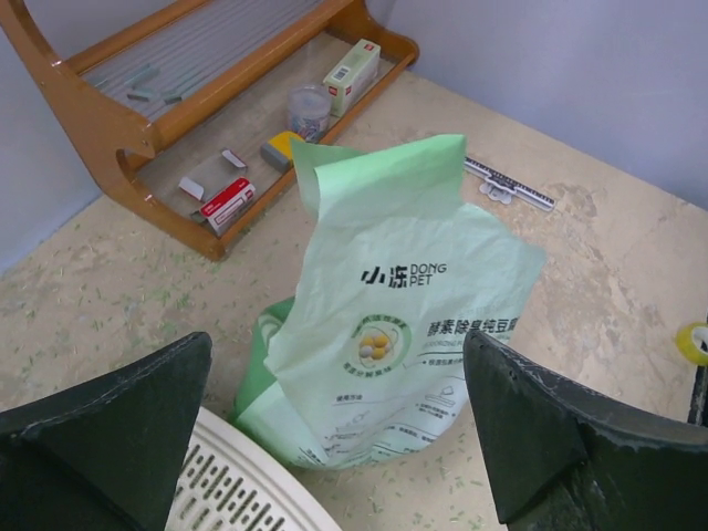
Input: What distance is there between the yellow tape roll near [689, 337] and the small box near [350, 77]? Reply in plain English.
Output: Roughly 53.1 cm.
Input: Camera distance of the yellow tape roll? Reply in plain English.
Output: It's 48.5 cm away.
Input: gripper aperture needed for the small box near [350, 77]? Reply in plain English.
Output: Looks like 5.8 cm.
